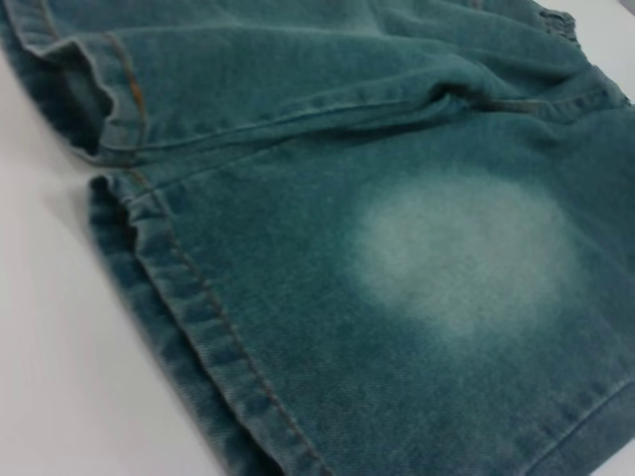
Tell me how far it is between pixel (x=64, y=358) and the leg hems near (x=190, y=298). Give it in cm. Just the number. 4.5
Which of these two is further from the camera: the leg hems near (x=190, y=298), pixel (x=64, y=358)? leg hems near (x=190, y=298)
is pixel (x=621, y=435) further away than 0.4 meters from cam Nope.
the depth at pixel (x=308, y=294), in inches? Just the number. 9.3
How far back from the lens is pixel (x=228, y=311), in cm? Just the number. 21.4
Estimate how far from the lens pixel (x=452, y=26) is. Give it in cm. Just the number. 43.3
